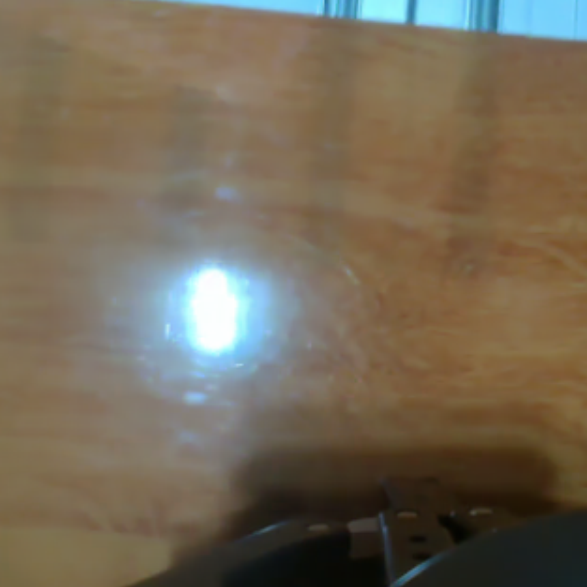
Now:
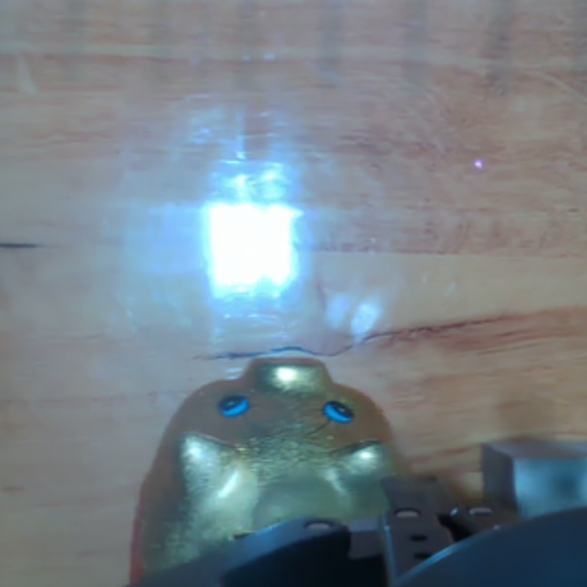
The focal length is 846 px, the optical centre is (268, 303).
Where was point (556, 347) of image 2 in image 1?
out of view
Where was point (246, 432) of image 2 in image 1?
out of view
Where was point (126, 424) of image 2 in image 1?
out of view
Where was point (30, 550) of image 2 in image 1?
out of view
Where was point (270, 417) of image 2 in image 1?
out of view
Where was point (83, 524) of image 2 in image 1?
out of view
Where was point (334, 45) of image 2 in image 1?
[191, 175]
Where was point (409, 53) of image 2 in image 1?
[318, 195]
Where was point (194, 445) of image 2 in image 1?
out of view
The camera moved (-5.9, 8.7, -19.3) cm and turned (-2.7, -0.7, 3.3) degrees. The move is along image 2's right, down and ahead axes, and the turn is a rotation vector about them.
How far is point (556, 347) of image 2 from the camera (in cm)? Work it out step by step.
In image 1: out of view, so can't triangulate
Estimated depth ≈ 45.0 cm
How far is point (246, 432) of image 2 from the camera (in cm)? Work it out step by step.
In image 1: out of view, so can't triangulate
Estimated depth ≈ 34.9 cm
